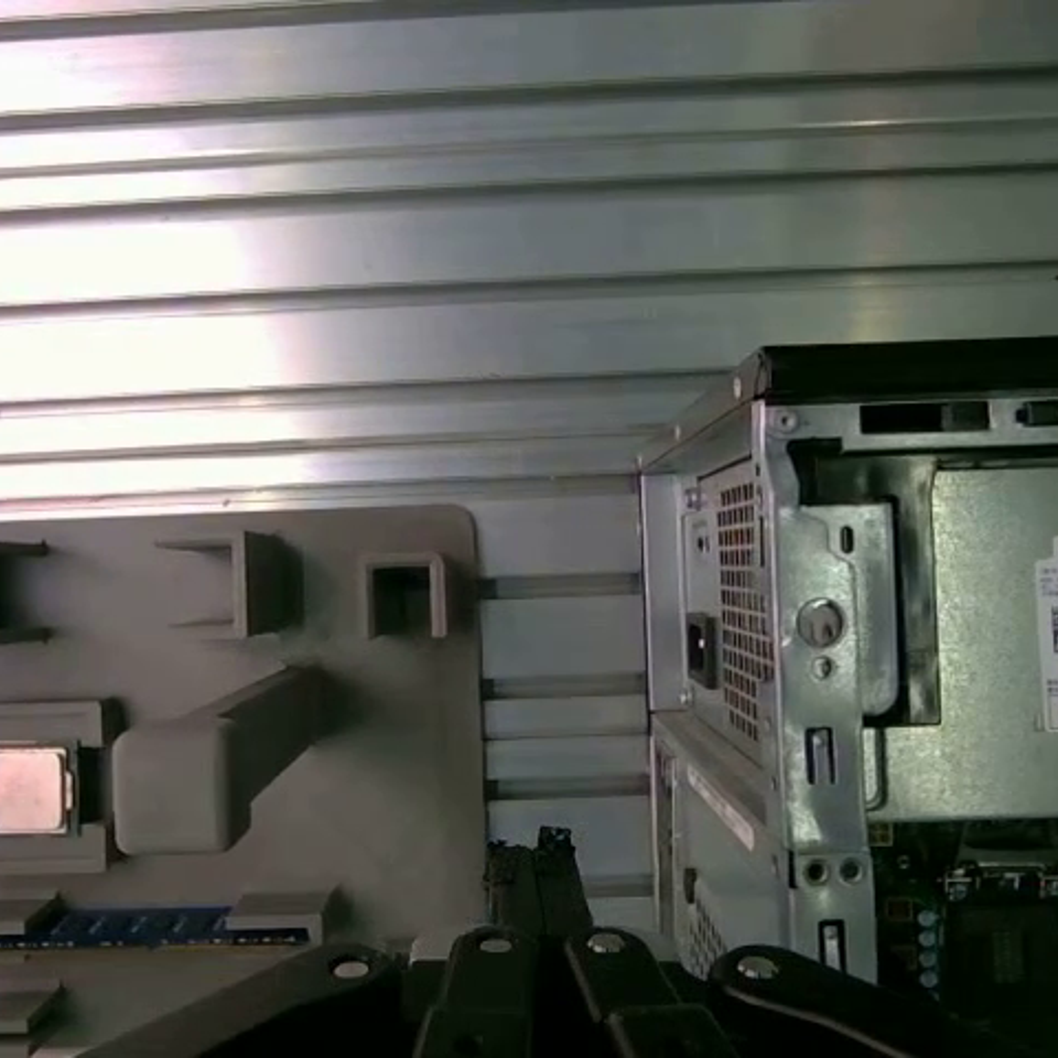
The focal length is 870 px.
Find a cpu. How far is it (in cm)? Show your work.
Pixel: (27, 790)
Endpoints: (28, 746), (28, 834)
Apparent span = 834 - 746 = 88 px
Physical span: about 3.4 cm
Distance = focal length * physical span / apparent span = 870 * 3.4 / 88 = 33.6 cm
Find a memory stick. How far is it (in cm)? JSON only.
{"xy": [133, 929], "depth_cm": 32.5}
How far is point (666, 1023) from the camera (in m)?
0.088
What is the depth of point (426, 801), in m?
0.342
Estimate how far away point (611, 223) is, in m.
0.352
